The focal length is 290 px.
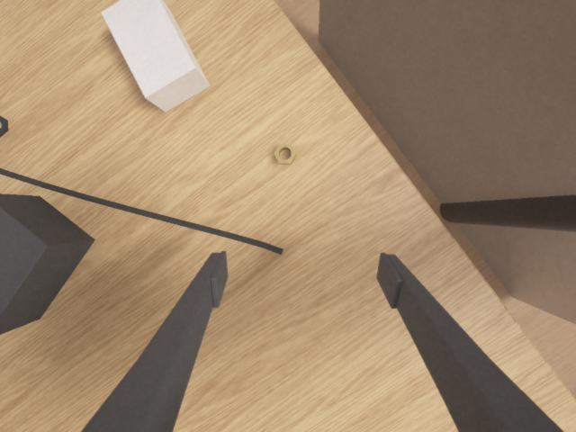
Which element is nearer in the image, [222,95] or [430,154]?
[222,95]

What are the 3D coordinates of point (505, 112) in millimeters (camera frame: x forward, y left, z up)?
(491, -365, 173)

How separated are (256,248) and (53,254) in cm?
15.8

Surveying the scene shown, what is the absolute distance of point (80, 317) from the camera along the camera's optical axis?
0.27 meters

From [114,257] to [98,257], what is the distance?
0.01m

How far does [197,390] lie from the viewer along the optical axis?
25.9 cm

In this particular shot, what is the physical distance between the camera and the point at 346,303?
24.7 cm

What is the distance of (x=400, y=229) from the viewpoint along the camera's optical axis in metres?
0.24

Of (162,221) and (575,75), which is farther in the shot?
(575,75)

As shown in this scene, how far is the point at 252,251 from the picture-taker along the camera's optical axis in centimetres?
25.3

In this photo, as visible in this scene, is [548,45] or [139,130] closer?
[139,130]

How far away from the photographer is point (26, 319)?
25.2cm

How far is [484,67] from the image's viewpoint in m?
0.47

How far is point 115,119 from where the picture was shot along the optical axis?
26.2 cm

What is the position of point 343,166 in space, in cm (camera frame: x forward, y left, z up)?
(24.6, -4.7, 4.2)

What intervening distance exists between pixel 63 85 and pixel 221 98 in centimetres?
14.8

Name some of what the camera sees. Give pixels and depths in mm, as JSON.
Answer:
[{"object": "nut", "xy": [281, 149], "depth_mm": 245}, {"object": "box", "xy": [155, 51], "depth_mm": 223}]

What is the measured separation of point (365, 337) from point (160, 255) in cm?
19.2
